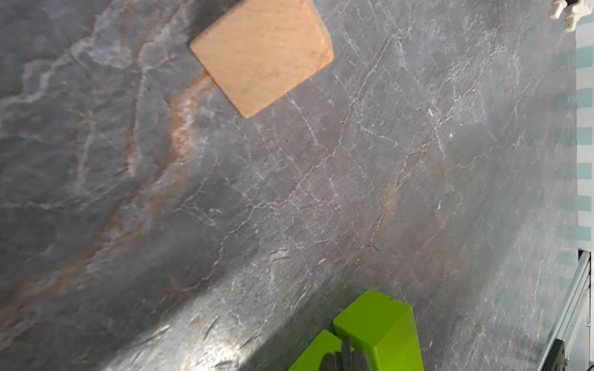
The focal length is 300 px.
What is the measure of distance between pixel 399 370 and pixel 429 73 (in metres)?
0.164

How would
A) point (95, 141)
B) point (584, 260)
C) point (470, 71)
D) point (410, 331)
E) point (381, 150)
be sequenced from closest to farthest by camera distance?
point (95, 141), point (410, 331), point (381, 150), point (470, 71), point (584, 260)

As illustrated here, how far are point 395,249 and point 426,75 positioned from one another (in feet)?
0.345

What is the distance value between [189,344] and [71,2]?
0.105 m

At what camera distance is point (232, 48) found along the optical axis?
0.110 m

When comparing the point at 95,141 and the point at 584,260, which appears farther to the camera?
the point at 584,260

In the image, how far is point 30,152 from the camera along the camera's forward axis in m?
0.091

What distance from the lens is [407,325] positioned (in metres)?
0.142

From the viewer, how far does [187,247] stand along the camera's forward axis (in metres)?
0.113

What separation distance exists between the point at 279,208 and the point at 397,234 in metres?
0.083

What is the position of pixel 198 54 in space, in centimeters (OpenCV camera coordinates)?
(-3.2, -4.1, 11.1)

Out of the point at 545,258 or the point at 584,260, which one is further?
the point at 584,260

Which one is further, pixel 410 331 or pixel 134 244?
pixel 410 331

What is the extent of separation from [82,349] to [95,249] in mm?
28

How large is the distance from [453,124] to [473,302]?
0.477ft

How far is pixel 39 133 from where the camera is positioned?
3.63 inches

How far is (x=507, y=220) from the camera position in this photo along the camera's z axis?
27.0cm

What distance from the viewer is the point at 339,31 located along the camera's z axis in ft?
0.480

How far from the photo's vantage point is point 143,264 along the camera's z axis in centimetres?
10.6

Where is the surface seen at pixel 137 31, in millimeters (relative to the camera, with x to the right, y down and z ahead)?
(-48, -44, 103)

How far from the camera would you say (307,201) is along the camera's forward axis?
0.460 feet

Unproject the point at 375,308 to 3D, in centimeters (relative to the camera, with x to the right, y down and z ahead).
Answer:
(4.1, 6.0, 14.9)

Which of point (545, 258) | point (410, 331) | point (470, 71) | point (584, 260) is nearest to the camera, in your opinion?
point (410, 331)
